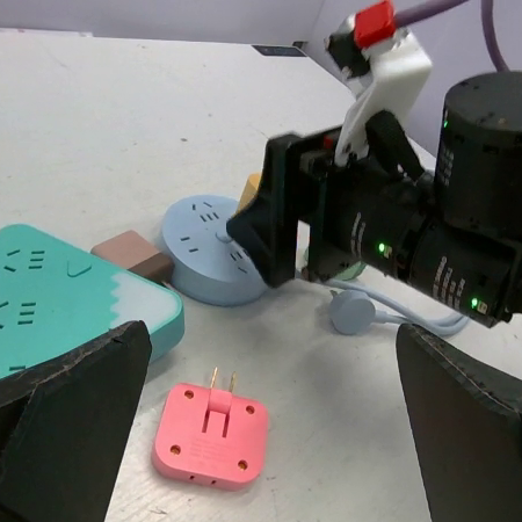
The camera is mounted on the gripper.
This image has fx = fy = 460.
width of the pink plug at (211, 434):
6.4 centimetres.
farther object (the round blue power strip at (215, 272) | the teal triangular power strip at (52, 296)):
The round blue power strip.
